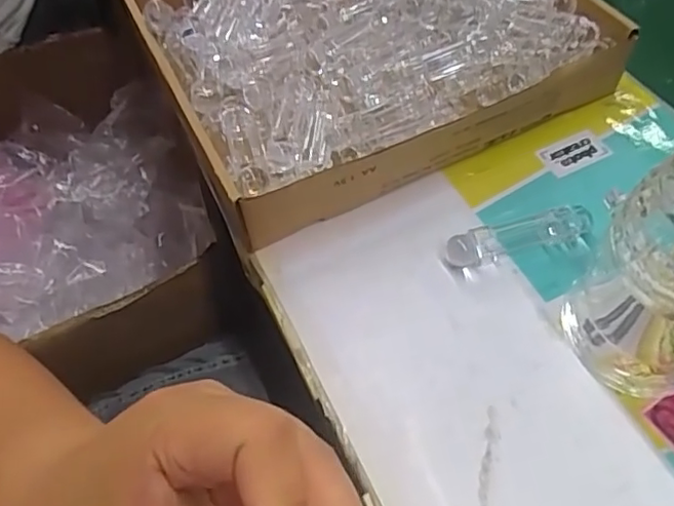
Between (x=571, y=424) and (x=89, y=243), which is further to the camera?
(x=89, y=243)

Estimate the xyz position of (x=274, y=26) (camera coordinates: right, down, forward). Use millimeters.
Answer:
(-49, -179, 472)

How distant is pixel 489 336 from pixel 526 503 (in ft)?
0.297

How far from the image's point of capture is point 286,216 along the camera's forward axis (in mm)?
394

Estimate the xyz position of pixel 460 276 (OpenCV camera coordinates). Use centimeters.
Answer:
(7.8, 1.4, 39.5)

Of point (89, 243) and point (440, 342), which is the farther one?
point (89, 243)

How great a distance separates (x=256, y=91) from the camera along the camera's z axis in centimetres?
43.7

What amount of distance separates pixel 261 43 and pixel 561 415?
0.318 m

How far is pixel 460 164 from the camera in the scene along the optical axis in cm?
44.4

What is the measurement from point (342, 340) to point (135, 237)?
1.413 feet

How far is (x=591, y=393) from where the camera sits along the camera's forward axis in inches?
13.85

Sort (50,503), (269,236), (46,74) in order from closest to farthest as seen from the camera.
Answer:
(50,503)
(269,236)
(46,74)

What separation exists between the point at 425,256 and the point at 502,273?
0.162 feet

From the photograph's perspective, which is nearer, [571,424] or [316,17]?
[571,424]

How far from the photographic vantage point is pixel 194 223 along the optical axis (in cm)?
61.7

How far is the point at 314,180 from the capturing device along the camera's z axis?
37.9 cm

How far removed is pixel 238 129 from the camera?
0.447 meters

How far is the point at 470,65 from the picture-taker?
0.452 metres

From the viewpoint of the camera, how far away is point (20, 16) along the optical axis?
824 mm

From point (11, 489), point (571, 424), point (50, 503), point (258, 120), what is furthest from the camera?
point (258, 120)

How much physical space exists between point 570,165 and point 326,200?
0.596 feet

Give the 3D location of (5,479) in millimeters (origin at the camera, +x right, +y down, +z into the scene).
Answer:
(-121, 82, 234)

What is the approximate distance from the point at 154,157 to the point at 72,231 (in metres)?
0.131
